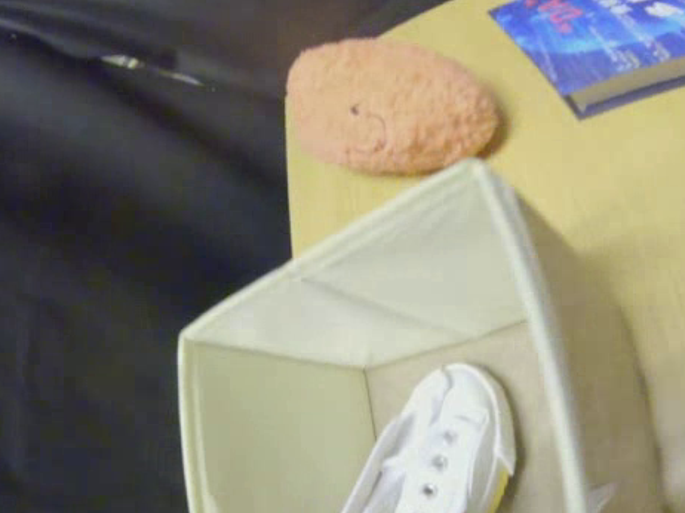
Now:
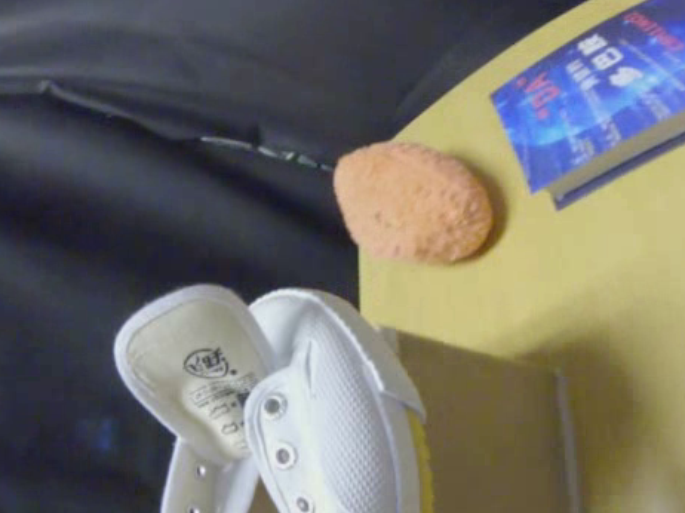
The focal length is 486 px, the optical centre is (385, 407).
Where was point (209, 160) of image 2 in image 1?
[112, 80]
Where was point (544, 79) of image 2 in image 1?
[561, 1]
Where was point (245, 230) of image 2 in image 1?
[145, 156]
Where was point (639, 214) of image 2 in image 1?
[684, 132]
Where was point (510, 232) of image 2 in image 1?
[515, 140]
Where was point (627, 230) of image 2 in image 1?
[672, 147]
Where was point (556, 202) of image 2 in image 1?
[577, 112]
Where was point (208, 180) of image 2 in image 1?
[110, 99]
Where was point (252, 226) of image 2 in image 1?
[154, 152]
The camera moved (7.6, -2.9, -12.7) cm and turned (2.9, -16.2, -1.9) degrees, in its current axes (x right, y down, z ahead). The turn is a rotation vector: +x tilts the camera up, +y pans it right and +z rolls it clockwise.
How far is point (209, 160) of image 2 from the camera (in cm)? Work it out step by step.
Same point in image 1: (112, 80)
Lens distortion: too large to triangulate
Depth by eye ≈ 66.6 cm
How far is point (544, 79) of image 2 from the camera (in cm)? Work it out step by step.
Same point in image 1: (561, 1)
Lens distortion: too large to triangulate
Depth by eye ≈ 32.8 cm
